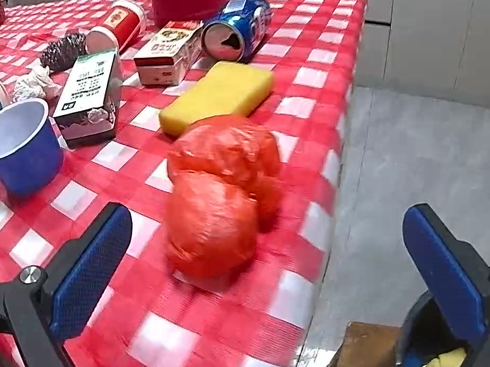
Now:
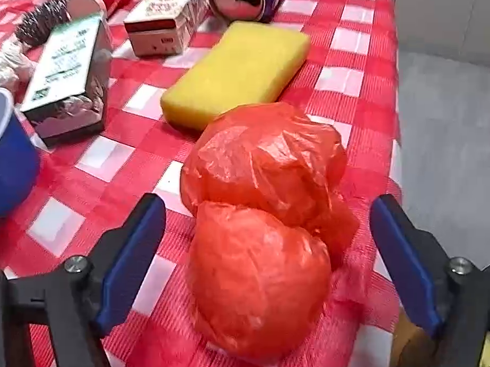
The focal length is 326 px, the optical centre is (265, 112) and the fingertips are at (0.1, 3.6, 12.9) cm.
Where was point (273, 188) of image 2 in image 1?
[223, 161]
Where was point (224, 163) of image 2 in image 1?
[193, 145]
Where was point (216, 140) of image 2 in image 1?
[190, 133]
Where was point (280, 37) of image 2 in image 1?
[251, 73]
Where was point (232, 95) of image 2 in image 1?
[209, 113]
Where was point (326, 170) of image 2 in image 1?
[258, 153]
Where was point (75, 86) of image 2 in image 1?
[95, 101]
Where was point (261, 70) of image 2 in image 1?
[231, 96]
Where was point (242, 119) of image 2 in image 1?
[208, 122]
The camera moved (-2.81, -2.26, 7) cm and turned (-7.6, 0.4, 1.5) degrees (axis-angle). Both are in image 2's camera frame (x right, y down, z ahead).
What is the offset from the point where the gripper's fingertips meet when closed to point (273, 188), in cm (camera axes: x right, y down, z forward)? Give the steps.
Same point in image 1: (223, 161)
Lens distortion: small
Corrected for the turn = (223, 161) rotated by (7.6, -0.4, -1.5) degrees = (222, 119)
Parallax in y = 119 - 188 = -69 px
Pixels from centre = 119 - 112 = 7 px
Depth = (focal length * move down - pixels from centre * move ahead) / parallax = (326 * (-2.26) - 7 * 7) / (-69) = (-736.76 - 49) / (-69) = -785.76 / (-69) = 11.4 cm
Right of the camera = (x - centre x) * depth / focal length = (273 - 265) * 11.4 / 326 = 0.3 cm
Down from the camera = (y - centre y) * depth / focal length = (188 - 112) * 11.4 / 326 = 2.7 cm
Offset = (right, down, depth) - fingertips = (0.3, 2.7, 11.4) - (0.1, 3.6, 12.9) = (0.2, -0.9, -1.5) cm
If I closed now, would that point be between the fingertips? maybe
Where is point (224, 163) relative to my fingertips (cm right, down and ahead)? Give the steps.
Same point in image 1: (193, 145)
Lens distortion: small
Corrected for the turn = (193, 145) rotated by (7.6, -0.4, -1.5) degrees = (191, 104)
Parallax in y = 104 - 163 = -59 px
Pixels from centre = 104 - 112 = -8 px
Depth = (focal length * move down - pixels from centre * move ahead) / parallax = (326 * (-2.26) - (-8) * 7) / (-59) = (-736.76 - (-56)) / (-59) = -680.76 / (-59) = 11.5 cm
Right of the camera = (x - centre x) * depth / focal length = (224 - 265) * 11.5 / 326 = -1.4 cm
Down from the camera = (y - centre y) * depth / focal length = (163 - 112) * 11.5 / 326 = 1.8 cm
Offset = (right, down, depth) - fingertips = (-1.4, 1.8, 11.5) - (0.1, 3.6, 12.9) = (-1.5, -1.8, -1.4) cm
If I closed now, would that point be between the fingertips? no
